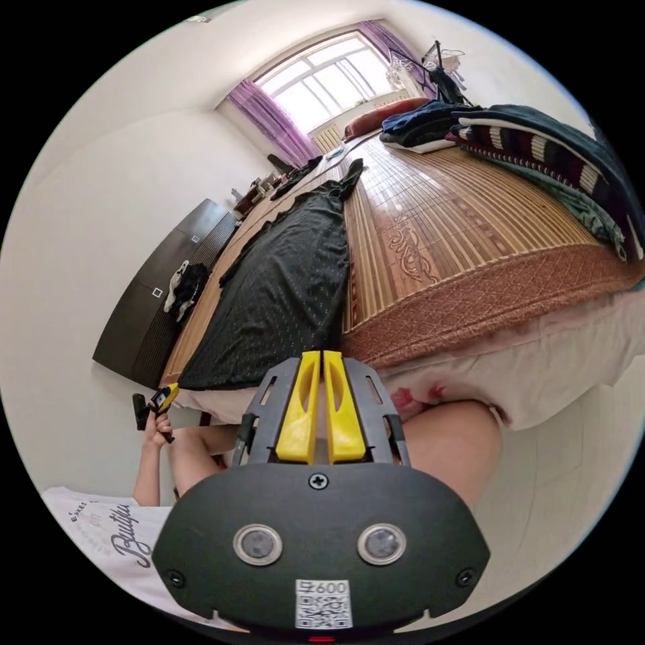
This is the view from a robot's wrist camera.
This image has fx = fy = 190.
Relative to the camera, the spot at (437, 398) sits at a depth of 20 centimeters.
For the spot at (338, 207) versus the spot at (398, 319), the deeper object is the spot at (338, 207).
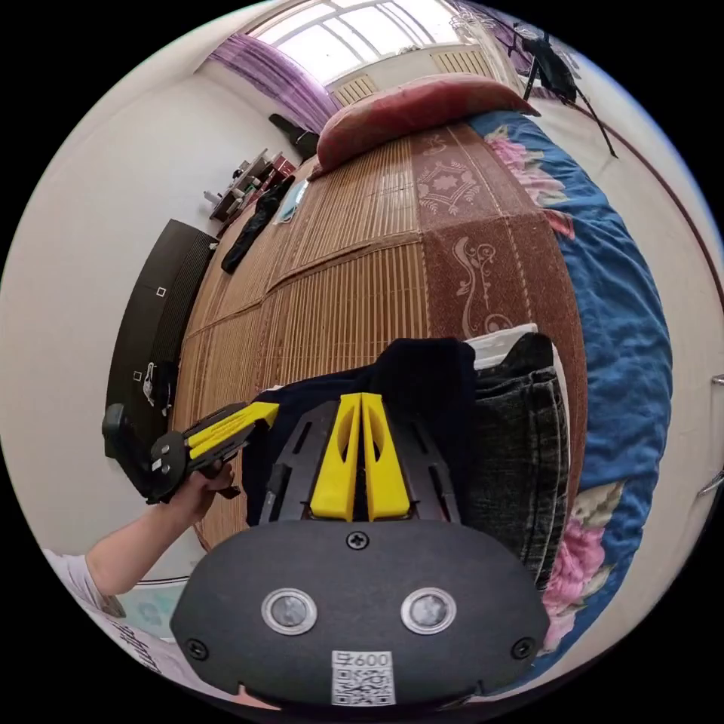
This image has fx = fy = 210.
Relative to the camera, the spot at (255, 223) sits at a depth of 90 centimeters.
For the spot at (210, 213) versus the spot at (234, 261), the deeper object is the spot at (210, 213).
